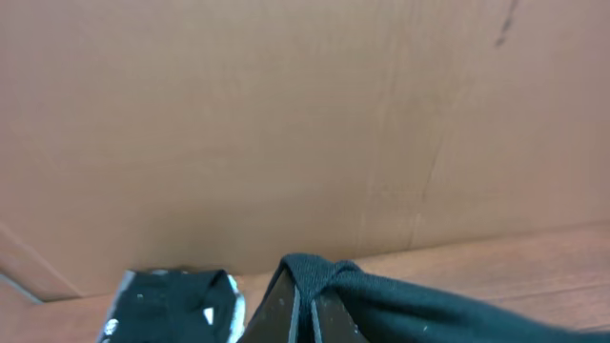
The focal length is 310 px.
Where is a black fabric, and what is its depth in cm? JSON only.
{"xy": [164, 300], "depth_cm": 56.4}
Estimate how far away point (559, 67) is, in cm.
52.5
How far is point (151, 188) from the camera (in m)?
0.543
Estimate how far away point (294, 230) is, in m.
0.685
